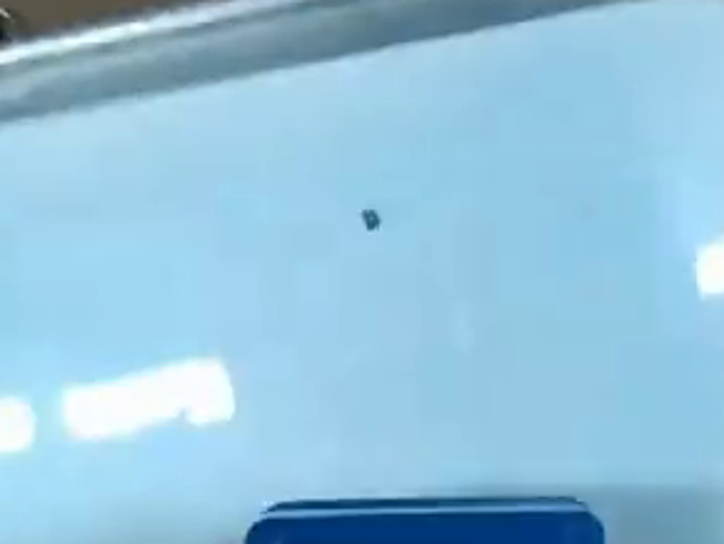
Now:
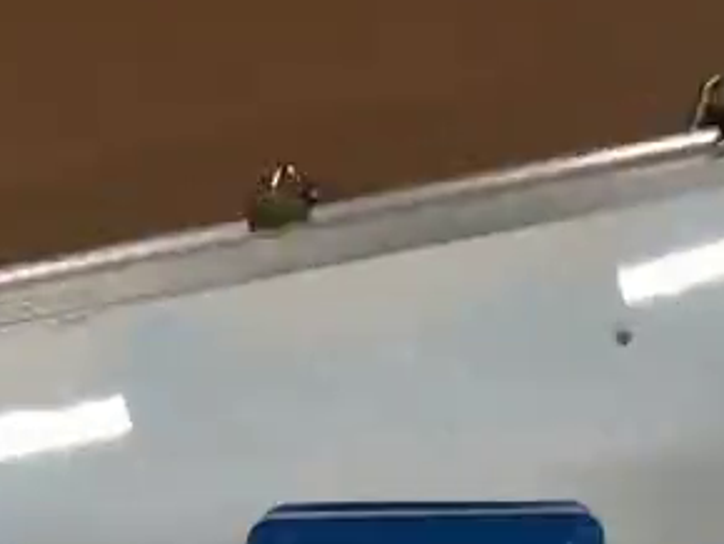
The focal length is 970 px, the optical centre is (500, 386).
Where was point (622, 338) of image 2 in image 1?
[369, 219]
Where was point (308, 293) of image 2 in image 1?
out of view
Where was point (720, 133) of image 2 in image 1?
out of view
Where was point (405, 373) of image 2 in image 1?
[106, 257]
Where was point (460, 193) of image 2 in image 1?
[177, 27]
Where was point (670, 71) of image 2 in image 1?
out of view
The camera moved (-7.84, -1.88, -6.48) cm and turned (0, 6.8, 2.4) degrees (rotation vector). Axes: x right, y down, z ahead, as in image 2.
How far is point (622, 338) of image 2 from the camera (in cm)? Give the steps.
Match in image 1: (369, 219)
Lens distortion: small
Without the rotation = (369, 219) rotated by (0, -6.8, -2.4) degrees = (242, 223)
Disparity in x = 242 - 622 = -380 px
Pixels from centre = 242 - 500 = -258 px
Depth = (focal length * move right - pixels from centre * move ahead) / disparity = (970 * (-7.84) - (-258) * (-6.48)) / (-380) = (-7604.8 - 1671.84) / (-380) = -9276.64 / (-380) = 24.4 cm
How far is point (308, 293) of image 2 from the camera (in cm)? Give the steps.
Match in image 1: out of view, so can't triangulate
Estimated depth ≈ 24.8 cm
